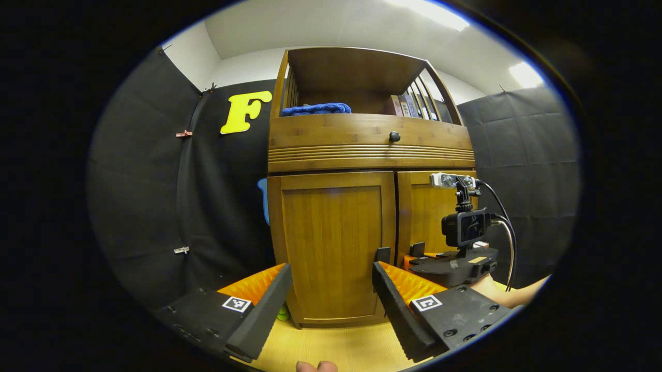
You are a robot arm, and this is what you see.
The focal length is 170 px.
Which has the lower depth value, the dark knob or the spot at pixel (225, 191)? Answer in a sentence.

The dark knob is nearer.

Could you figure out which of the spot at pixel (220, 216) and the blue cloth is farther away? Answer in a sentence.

I'd go with the spot at pixel (220, 216).

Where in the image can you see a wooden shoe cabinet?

(331, 232)

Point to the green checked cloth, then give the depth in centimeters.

I don't see the green checked cloth anywhere in the frame.

